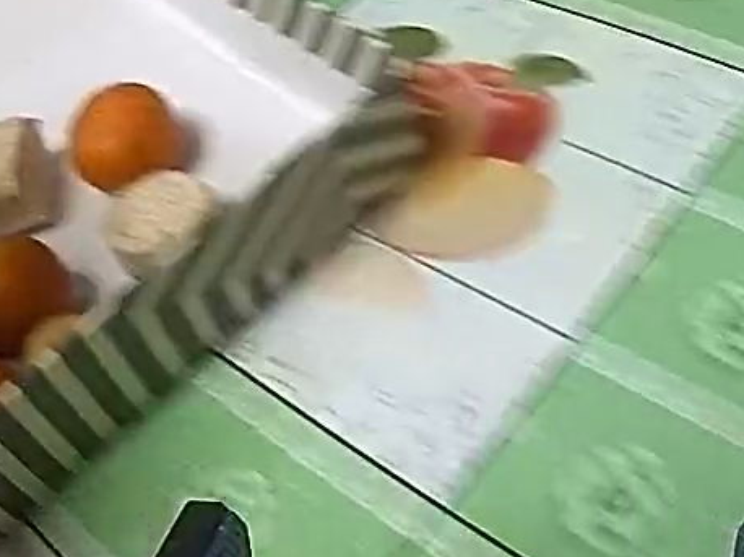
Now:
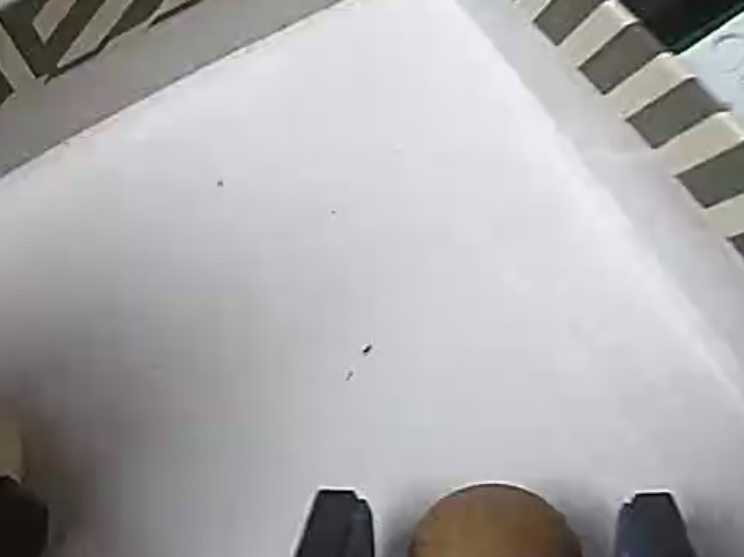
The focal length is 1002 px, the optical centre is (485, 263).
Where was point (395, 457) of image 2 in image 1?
[40, 87]
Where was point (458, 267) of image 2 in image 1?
[67, 21]
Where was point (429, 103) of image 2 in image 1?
out of view
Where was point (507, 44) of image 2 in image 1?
out of view
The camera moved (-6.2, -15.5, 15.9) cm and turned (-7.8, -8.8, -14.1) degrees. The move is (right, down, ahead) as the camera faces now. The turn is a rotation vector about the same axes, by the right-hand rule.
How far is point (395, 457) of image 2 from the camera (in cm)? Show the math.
In image 1: (40, 87)
Lens distortion: too large to triangulate
Depth ≈ 14.6 cm
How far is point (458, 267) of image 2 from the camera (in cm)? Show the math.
In image 1: (67, 21)
Lens distortion: too large to triangulate
Depth ≈ 16.1 cm
